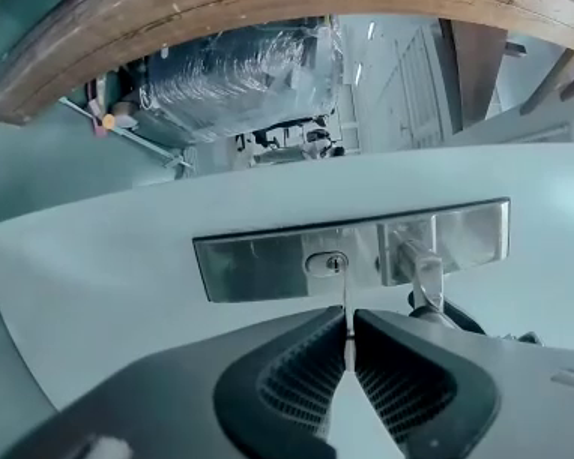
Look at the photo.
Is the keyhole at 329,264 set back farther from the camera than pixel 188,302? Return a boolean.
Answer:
False
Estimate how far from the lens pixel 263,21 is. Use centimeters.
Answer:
I'd estimate 32.8 cm.
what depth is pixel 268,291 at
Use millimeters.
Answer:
It's roughly 223 mm from the lens.
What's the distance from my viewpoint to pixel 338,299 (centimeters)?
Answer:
It's about 21.7 cm away.
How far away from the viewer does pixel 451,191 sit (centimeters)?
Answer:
17.4 cm from the camera.
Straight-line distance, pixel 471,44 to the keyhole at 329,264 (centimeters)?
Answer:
roughly 93.4 cm
